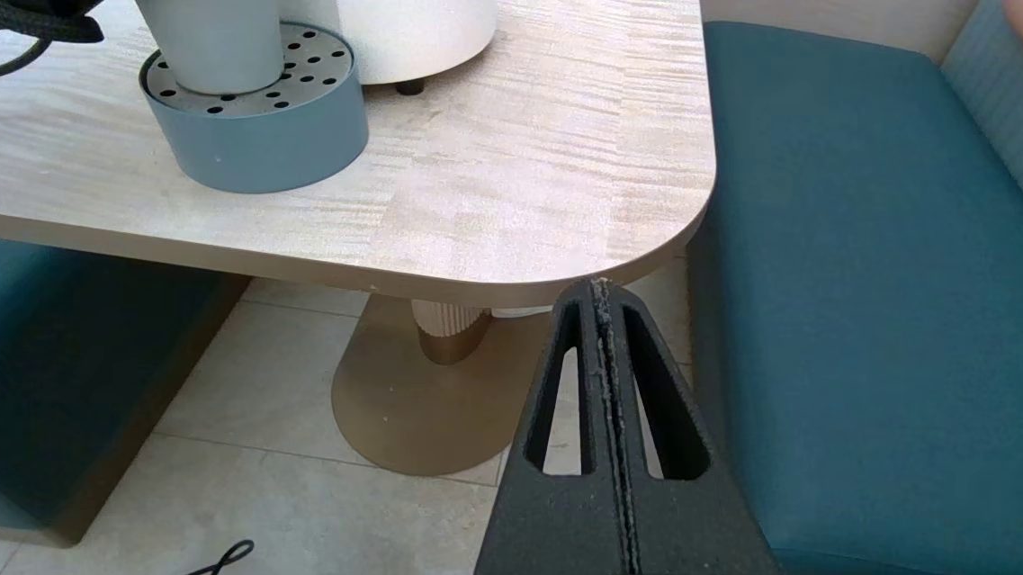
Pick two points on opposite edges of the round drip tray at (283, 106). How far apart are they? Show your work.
Actual span ≈ 12.0 cm
Edge pixels: (165, 133), (360, 89)
Span in pixels = √((360 - 165)² + (133 - 89)²) = 200 px
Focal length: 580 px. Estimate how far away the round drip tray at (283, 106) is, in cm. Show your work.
Depth = focal length · actual span / span in pixels = 580 · 12.0 / 200 = 34.8 cm
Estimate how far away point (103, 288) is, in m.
0.821
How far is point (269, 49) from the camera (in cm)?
34.7
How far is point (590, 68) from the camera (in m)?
0.529
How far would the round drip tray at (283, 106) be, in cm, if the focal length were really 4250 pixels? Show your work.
Depth = focal length · actual span / span in pixels = 4250 · 12.0 / 200 = 255.0 cm
